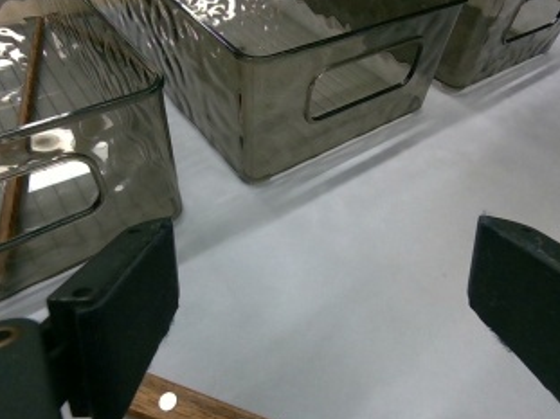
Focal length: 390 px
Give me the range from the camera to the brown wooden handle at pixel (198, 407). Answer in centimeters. Its depth is about 13.6 centimeters.
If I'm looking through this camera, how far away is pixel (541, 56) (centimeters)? 34.2 centimeters or so.
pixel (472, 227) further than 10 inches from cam No.
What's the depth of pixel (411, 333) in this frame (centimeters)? Estimated at 16.7 centimeters.
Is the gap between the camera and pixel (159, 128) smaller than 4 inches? No.
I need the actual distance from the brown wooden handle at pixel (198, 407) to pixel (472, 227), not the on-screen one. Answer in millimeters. About 163 millimeters, straight-line.
